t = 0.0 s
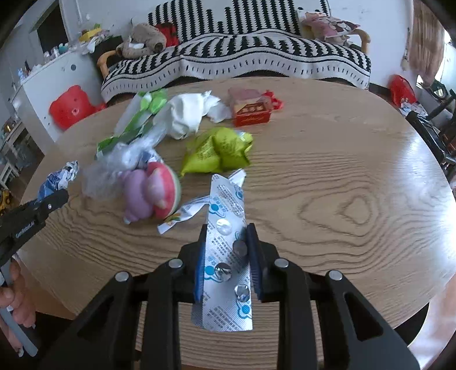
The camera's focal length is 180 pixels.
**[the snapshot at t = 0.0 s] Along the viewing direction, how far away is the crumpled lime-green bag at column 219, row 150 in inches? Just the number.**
7.5

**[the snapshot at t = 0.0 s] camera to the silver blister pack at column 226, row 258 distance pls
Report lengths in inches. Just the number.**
4.0

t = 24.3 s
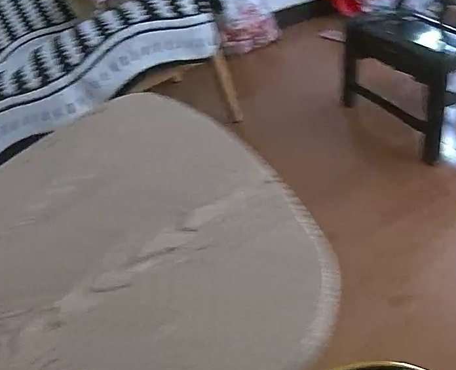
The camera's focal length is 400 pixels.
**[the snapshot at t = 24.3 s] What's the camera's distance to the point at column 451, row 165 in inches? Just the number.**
36.8

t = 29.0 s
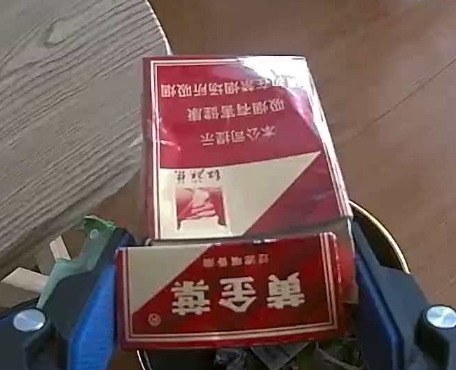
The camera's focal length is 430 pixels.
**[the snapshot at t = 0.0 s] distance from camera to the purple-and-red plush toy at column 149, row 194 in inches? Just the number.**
6.4

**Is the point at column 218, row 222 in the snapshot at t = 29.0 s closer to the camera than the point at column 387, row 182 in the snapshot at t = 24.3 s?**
Yes.

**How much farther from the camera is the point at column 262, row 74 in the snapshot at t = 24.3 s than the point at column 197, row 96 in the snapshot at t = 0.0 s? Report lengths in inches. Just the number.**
54.8

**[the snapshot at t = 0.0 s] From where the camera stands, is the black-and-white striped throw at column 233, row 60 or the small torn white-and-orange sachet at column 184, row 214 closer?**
small torn white-and-orange sachet

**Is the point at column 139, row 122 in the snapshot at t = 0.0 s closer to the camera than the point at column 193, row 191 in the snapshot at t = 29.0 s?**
No.

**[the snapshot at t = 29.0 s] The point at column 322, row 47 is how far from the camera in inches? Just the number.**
32.9

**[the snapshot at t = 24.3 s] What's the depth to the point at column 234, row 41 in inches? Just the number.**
70.8

